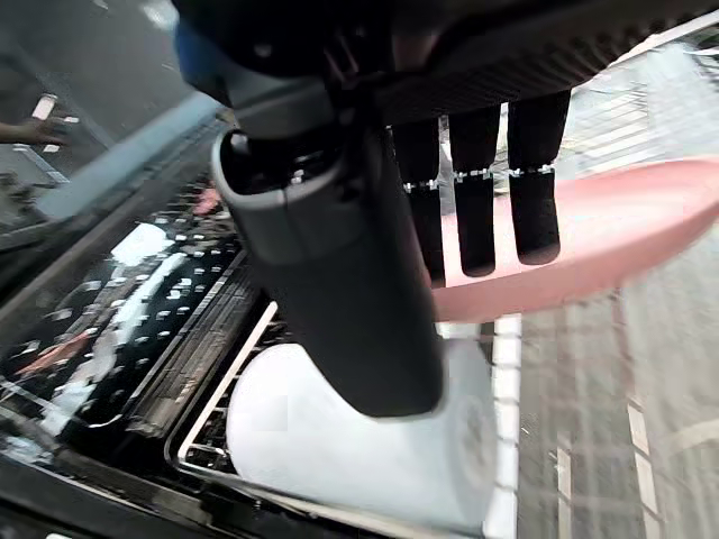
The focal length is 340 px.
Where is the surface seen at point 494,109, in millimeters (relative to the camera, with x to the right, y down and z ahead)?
(33, -42, 87)

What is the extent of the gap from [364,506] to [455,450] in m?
0.05

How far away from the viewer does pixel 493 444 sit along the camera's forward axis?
0.17 m

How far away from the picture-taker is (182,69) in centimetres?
4.6

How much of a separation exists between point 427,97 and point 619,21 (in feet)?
0.09

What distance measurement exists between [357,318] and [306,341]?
0.55 inches

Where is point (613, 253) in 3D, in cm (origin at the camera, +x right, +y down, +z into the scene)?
(7.7, -0.6, 10.5)

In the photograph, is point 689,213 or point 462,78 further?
point 689,213

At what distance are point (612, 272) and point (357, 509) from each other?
14.6 centimetres

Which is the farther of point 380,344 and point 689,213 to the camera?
point 689,213

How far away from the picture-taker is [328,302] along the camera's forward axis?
0.06 m

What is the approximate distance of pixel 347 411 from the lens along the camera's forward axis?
15.3 centimetres

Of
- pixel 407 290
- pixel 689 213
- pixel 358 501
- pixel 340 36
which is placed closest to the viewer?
pixel 340 36

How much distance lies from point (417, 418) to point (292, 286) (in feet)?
0.20

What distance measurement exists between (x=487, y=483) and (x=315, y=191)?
17.1 cm

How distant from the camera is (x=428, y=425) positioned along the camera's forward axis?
14.8 cm

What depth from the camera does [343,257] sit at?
0.180ft

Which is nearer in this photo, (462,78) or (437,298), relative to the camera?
(462,78)

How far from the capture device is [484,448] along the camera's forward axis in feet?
0.54

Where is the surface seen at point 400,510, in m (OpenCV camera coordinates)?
(0.016, 0.106, 0.152)

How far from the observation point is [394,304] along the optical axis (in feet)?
0.21

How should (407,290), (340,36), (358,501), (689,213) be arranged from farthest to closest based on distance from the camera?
1. (358,501)
2. (689,213)
3. (407,290)
4. (340,36)

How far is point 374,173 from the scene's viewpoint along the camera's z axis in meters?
0.05
